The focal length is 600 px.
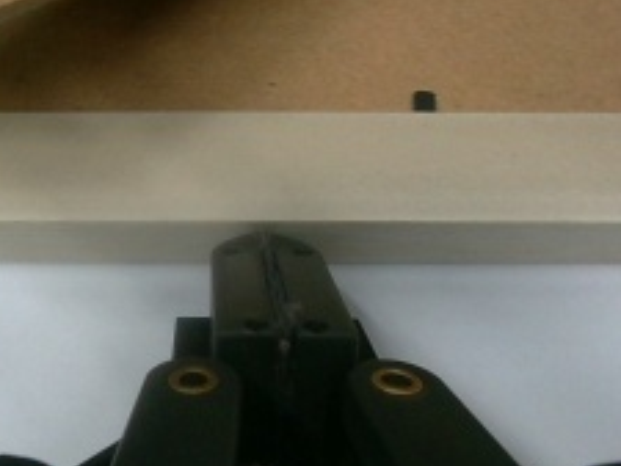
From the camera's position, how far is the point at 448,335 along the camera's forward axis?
0.486ft

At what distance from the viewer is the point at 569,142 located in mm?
144

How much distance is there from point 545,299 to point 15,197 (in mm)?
120

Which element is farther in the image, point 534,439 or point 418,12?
point 418,12

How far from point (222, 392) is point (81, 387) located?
7.2 centimetres

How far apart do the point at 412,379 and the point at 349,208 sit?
51 mm

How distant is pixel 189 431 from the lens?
0.062 meters

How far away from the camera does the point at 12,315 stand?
5.11 inches

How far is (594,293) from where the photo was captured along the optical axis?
152 millimetres

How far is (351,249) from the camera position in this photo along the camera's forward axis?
134 millimetres

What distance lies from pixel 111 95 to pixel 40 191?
5.3 cm

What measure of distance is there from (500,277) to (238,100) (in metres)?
0.081

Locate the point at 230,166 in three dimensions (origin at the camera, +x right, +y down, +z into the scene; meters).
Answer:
(-0.018, -0.014, 0.129)

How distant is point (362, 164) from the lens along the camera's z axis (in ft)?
0.434

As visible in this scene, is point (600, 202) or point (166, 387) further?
point (600, 202)

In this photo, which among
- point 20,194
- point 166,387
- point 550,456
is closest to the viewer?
point 166,387

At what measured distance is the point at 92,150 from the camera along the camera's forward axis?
13.0 cm

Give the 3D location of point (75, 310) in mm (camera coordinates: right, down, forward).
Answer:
(-55, 18, 132)

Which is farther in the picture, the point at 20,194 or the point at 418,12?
the point at 418,12

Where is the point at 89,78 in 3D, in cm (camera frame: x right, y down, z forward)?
(-6.3, -4.4, 16.4)

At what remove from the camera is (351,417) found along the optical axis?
7.2cm

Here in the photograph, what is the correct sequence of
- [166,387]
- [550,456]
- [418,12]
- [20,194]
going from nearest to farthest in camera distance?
1. [166,387]
2. [20,194]
3. [550,456]
4. [418,12]
